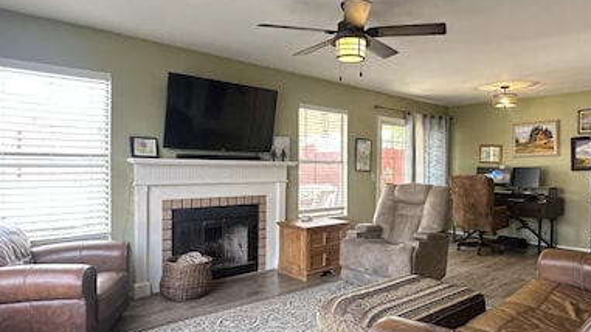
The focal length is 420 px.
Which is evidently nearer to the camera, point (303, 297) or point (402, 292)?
point (402, 292)

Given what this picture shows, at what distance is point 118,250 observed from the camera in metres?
3.33

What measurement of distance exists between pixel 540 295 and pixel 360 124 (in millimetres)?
3850

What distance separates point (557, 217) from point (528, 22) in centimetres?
405

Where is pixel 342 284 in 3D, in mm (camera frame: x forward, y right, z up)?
(4129, 487, -1196)

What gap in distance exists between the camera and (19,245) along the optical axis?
3.04 metres

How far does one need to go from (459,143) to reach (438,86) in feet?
6.55

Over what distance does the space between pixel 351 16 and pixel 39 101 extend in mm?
2571

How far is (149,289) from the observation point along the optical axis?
394cm

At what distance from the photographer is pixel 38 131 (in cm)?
351

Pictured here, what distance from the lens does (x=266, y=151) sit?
186 inches

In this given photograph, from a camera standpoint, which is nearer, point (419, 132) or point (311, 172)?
point (311, 172)

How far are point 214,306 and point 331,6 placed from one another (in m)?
2.56

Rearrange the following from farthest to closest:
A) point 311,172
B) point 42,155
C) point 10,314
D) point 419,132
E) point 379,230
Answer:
point 419,132
point 311,172
point 379,230
point 42,155
point 10,314

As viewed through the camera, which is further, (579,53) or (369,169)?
(369,169)

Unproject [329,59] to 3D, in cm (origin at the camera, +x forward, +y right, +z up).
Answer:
(441, 38, 112)

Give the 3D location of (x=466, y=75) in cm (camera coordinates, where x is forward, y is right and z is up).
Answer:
(486, 208, 109)

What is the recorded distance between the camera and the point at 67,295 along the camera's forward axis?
2.48m

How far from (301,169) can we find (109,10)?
107 inches

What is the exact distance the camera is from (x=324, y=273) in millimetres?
4521

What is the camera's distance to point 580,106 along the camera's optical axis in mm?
5691

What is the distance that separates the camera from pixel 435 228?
396 centimetres

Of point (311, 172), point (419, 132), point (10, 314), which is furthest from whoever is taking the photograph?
point (419, 132)
